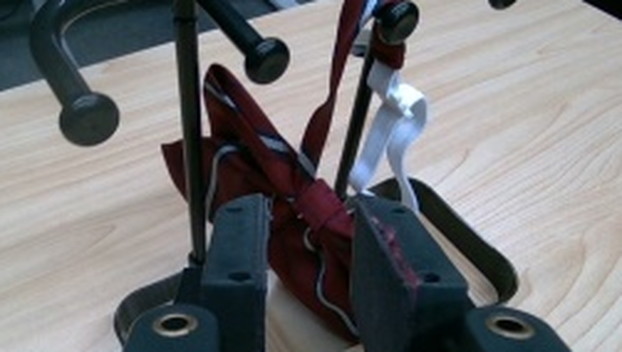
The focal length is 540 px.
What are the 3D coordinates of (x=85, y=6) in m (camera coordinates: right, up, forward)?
(-0.063, 0.047, 0.147)

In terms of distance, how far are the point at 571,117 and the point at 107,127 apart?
41.5cm

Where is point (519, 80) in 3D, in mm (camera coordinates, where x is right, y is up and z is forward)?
(173, 79, 478)

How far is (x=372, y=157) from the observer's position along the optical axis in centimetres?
21.3

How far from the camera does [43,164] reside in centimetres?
35.5

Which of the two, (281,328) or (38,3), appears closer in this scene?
(281,328)

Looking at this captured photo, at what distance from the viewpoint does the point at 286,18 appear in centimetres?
51.8

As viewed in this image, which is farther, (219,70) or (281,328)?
(281,328)

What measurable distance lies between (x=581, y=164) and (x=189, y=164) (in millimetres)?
306

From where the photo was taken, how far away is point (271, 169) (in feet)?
0.684

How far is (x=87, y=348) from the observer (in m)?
0.267

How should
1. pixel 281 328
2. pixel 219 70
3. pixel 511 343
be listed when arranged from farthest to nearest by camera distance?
1. pixel 281 328
2. pixel 219 70
3. pixel 511 343

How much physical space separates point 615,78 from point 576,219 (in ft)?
0.622

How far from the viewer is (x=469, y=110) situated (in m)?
0.442

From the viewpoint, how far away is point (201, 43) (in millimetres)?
477

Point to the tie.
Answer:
(278, 199)

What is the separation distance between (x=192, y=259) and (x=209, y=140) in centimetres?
7.3

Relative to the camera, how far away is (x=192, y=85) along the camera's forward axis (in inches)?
7.64
